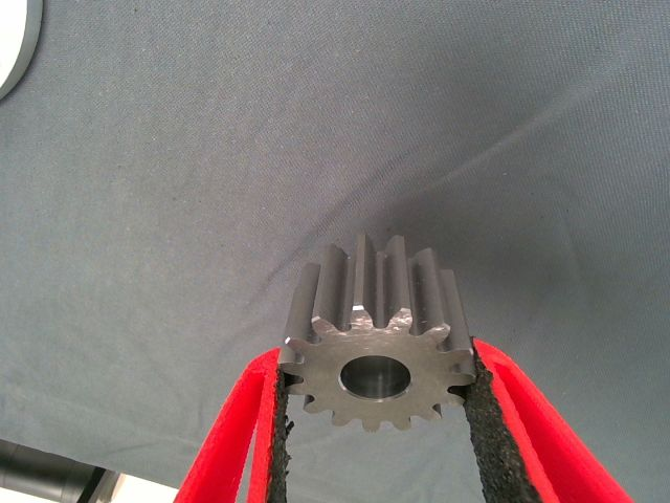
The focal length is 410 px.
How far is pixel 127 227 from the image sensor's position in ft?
0.602

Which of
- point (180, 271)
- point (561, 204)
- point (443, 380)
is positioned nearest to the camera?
point (443, 380)

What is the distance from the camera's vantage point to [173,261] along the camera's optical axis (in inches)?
7.54

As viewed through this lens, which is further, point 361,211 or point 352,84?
point 361,211

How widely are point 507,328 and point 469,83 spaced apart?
0.119m

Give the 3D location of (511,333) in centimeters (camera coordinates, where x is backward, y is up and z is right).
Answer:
(-20.2, -3.7, 8.8)

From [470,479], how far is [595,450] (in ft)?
0.259

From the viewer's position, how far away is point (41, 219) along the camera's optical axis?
0.184 meters

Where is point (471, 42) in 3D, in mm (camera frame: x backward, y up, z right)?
(-137, 74, 46)

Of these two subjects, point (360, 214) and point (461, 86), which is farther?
point (360, 214)

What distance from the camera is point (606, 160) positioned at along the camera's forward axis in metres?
0.155

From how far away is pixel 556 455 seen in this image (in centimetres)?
6.7

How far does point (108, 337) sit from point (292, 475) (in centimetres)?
15.3

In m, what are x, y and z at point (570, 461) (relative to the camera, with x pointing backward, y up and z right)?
(-0.064, -0.033, 0.038)

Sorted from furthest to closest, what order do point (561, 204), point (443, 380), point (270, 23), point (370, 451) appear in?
point (370, 451), point (561, 204), point (270, 23), point (443, 380)

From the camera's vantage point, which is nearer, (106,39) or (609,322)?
(106,39)

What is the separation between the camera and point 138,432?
10.25 inches

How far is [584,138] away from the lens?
0.151m

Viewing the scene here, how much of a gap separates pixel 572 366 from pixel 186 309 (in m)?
0.203

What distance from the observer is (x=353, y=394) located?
9.1 centimetres

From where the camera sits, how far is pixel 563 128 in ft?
0.490

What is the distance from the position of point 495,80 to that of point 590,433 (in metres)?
0.215

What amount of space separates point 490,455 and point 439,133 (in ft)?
0.381
